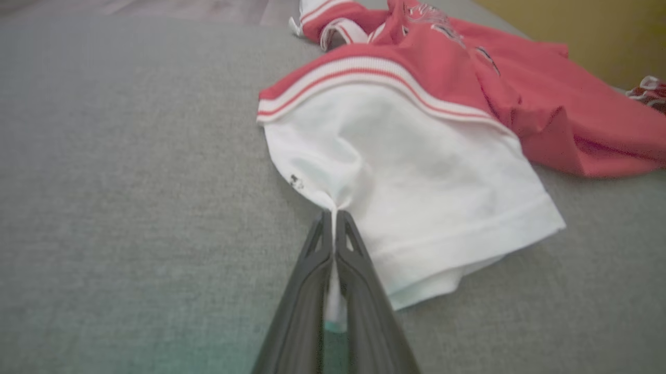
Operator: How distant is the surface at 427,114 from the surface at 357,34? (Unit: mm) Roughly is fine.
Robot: Approximately 125mm
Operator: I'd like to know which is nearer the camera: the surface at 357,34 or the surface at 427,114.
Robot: The surface at 427,114
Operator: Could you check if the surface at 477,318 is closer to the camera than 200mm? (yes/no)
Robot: Yes
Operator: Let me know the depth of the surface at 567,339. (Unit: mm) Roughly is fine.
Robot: Approximately 100mm
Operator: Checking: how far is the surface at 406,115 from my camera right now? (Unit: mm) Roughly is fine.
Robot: Approximately 121mm
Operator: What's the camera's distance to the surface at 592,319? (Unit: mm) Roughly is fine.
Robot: Approximately 107mm
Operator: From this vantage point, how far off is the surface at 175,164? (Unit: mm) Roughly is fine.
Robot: Approximately 120mm
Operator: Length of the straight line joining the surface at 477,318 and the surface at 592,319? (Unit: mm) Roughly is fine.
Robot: Approximately 59mm
